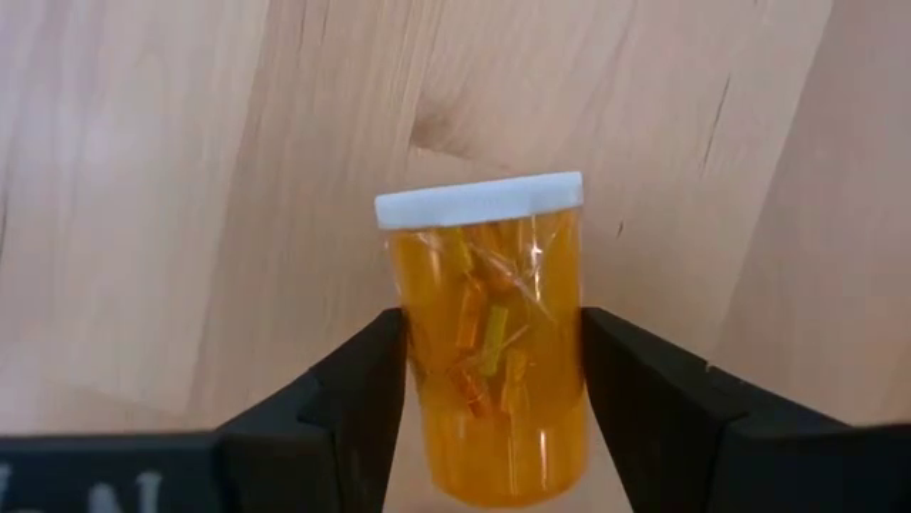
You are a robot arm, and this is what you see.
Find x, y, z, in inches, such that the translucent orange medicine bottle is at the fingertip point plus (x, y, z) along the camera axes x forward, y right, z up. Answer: (-0.8, -0.2, 0.9)
